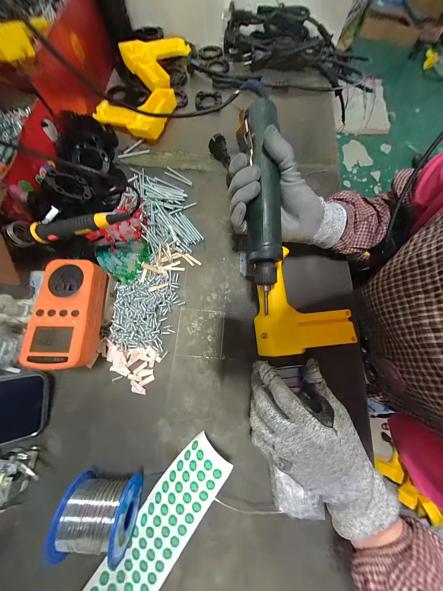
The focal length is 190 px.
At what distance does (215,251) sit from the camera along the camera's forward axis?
12.41 inches

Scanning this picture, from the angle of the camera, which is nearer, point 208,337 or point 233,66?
point 208,337

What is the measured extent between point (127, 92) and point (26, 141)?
11.35 inches

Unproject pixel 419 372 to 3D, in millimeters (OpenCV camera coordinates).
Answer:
(210, 82, 200)

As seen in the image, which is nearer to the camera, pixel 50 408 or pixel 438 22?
pixel 50 408

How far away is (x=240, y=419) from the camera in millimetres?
247

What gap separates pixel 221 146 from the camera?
1.117 ft

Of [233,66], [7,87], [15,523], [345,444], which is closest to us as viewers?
[345,444]

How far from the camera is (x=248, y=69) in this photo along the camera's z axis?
0.427 metres

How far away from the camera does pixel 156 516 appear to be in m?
0.208

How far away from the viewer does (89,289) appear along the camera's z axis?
0.230 meters

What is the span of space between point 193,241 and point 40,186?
252mm

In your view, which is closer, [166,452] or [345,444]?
[345,444]

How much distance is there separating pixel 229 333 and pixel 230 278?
0.284ft

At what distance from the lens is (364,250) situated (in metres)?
0.279

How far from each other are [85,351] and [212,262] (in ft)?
0.687

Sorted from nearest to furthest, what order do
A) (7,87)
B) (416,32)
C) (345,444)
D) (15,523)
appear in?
(345,444) → (15,523) → (7,87) → (416,32)

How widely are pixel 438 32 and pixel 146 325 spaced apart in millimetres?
2938

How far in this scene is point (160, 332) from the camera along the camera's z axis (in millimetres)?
276

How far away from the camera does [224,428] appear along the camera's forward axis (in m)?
0.246

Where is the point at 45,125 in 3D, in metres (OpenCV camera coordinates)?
(-0.281, -0.272, 0.301)

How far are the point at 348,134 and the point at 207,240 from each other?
1648mm

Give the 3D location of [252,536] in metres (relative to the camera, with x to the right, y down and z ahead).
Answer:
(0.036, 0.279, 0.218)
